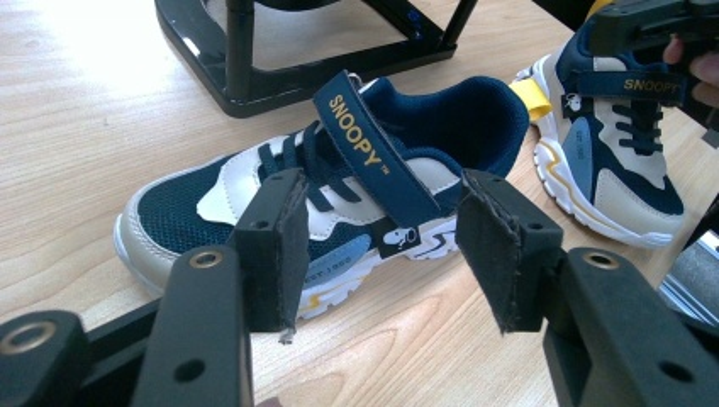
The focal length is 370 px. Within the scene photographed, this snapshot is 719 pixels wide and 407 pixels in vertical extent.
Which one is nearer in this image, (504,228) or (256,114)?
(504,228)

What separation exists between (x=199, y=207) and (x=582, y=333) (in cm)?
15.0

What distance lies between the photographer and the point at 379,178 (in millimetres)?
159

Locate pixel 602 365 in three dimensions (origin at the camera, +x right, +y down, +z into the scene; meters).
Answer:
(0.037, 0.024, 0.055)

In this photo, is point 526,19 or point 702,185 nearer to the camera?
point 702,185

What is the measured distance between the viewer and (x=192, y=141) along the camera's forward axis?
0.799ft

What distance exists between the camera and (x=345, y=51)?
35.2 centimetres

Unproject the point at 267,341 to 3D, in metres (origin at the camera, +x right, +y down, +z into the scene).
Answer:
(-0.046, 0.071, 0.186)

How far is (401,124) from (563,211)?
188mm

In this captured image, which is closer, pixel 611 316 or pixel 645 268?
pixel 611 316

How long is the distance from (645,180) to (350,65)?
0.824ft

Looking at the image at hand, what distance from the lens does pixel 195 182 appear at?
172 millimetres

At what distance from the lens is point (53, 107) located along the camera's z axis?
0.749 feet

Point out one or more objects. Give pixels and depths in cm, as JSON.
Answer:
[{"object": "strap", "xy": [373, 160], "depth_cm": 15.8}]

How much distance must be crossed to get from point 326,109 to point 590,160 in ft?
0.76

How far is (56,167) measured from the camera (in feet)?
0.68

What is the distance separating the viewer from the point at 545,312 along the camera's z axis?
3.17 inches

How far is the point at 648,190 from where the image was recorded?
0.27 metres
